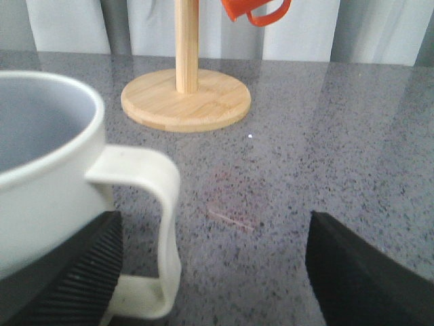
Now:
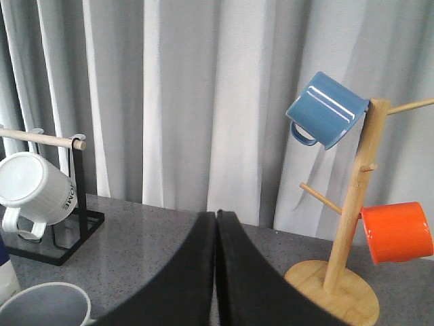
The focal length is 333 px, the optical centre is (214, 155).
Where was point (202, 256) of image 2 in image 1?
on the gripper
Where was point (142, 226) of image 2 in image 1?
out of view
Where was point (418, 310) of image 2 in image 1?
[301, 100]
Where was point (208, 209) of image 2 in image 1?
[37, 43]
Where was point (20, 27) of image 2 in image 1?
out of view
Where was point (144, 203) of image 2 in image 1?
out of view
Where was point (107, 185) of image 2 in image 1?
out of view
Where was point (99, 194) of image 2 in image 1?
out of view
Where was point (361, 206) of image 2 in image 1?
out of view
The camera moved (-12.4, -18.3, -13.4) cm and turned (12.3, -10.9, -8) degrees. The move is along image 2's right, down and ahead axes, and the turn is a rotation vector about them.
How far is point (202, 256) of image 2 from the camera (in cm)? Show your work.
In image 1: it moves with the camera, so can't triangulate
Estimated depth ≈ 8.7 cm
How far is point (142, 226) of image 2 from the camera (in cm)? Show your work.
In image 1: out of view, so can't triangulate
Estimated depth ≈ 61.3 cm
